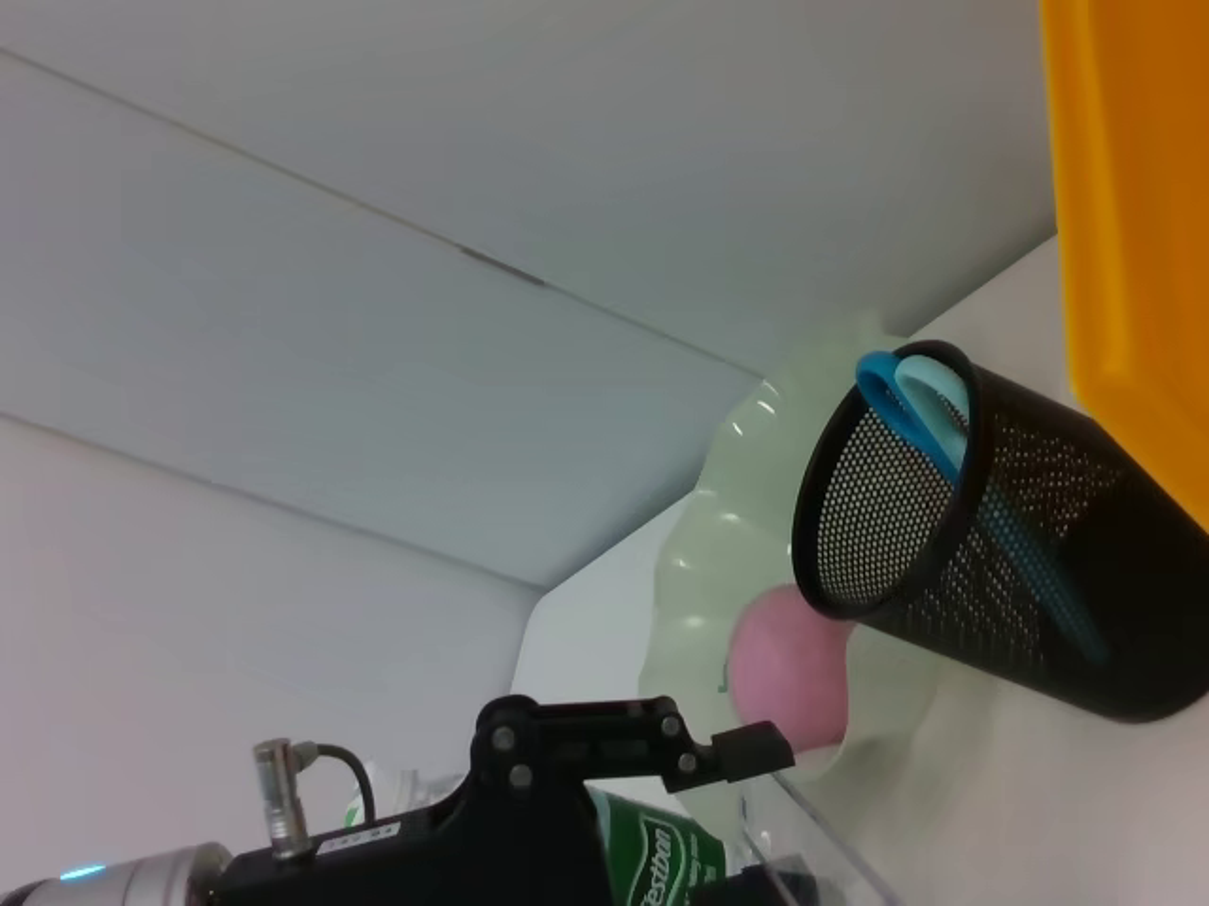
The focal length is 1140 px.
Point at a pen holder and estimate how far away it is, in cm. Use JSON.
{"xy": [879, 508], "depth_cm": 35.7}
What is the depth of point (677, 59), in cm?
43.7
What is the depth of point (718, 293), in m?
0.562
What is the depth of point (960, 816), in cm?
39.3
